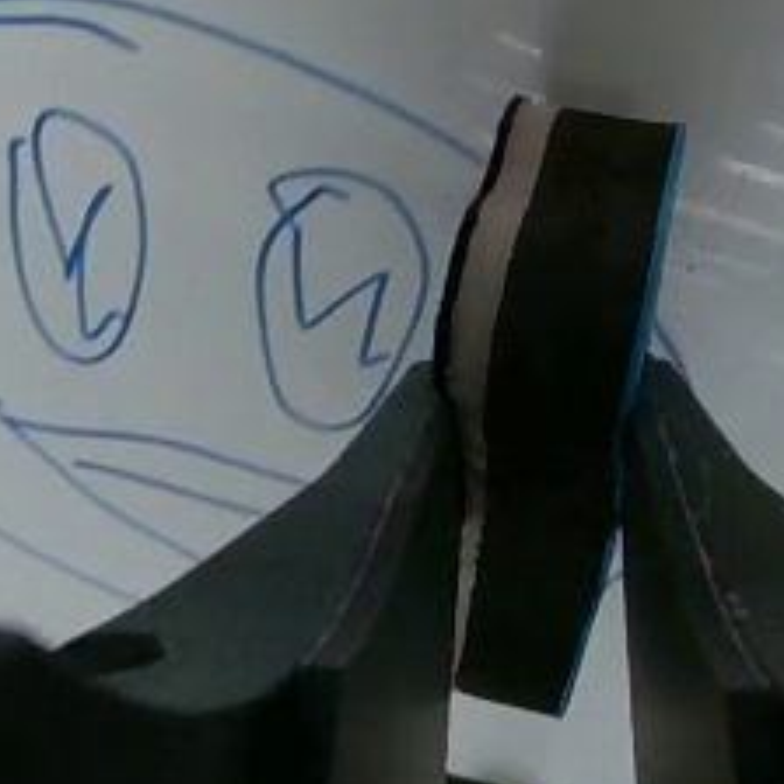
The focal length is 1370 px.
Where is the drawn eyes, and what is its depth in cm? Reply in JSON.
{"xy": [320, 292], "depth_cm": 20.5}
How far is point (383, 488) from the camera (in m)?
0.104
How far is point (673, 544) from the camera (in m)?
0.094
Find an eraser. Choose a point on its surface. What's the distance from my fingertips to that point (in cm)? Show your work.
Where the fingertips would meet: pixel (537, 396), depth ≈ 14.9 cm
Eraser: pixel (554, 397), depth ≈ 13.0 cm
Ahead = object depth − fingertip depth = 13.0 − 14.9 = -1.9 cm
Right of the fingertips ≈ 0.2 cm
Down from the fingertips ≈ -0.2 cm
Straight-line distance = √(ahead² + right² + down²) = √((-1.9)² + 0.2² + (-0.2)²) = 1.9 cm
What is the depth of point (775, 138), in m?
0.173
